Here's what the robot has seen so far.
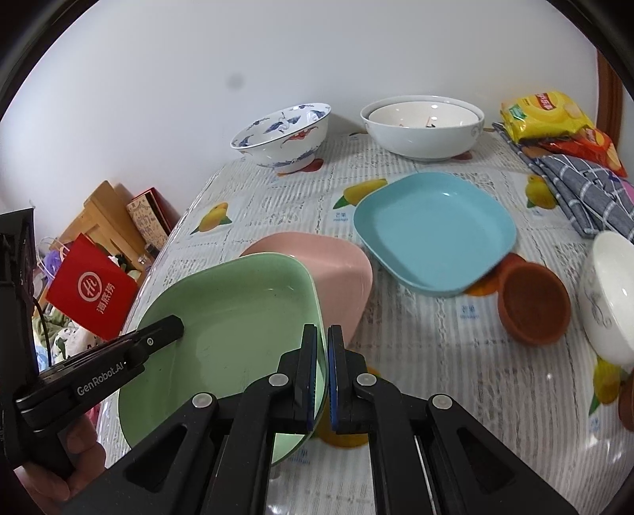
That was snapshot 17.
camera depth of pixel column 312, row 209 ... 29.8 cm.
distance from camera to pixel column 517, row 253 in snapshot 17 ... 18.5 cm.
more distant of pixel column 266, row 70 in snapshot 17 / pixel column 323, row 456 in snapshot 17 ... Pixel column 266, row 70 in snapshot 17.
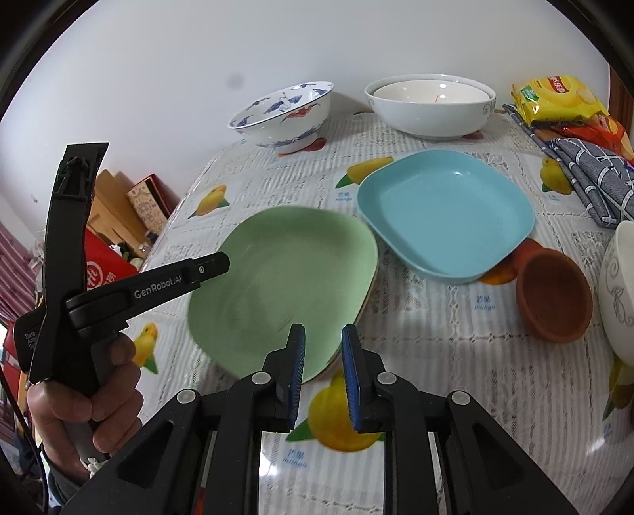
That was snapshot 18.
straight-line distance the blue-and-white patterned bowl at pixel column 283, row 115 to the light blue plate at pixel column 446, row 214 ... 23.2 cm.
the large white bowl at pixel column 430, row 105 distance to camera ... 20.8 cm.
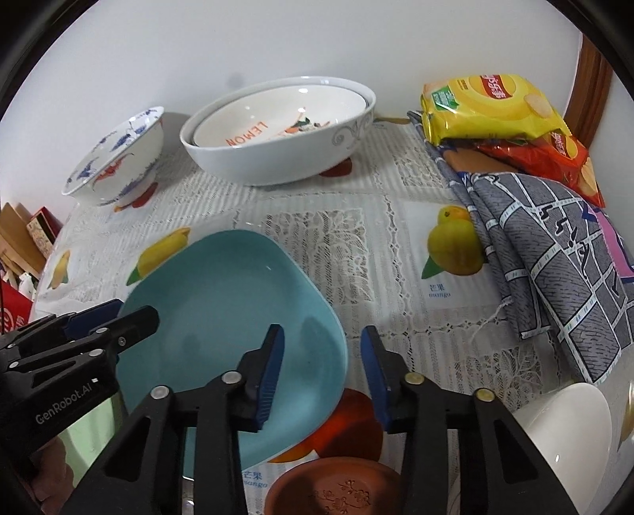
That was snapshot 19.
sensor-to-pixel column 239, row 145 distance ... 14.6 cm.
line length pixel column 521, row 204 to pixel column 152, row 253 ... 30.5 cm.
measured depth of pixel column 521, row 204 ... 12.8 cm.
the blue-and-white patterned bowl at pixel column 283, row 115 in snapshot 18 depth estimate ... 26.9 cm.
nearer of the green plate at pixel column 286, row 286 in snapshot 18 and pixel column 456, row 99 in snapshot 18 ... The green plate at pixel column 286, row 286 in snapshot 18.
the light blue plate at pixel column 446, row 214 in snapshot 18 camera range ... 19.7 cm.
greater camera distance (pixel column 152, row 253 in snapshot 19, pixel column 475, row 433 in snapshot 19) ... Pixel column 152, row 253 in snapshot 19.
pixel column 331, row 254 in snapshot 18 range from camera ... 18.6 cm.
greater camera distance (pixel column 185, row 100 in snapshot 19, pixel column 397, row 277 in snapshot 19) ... Pixel column 185, row 100 in snapshot 19.
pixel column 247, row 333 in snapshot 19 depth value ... 14.5 cm.
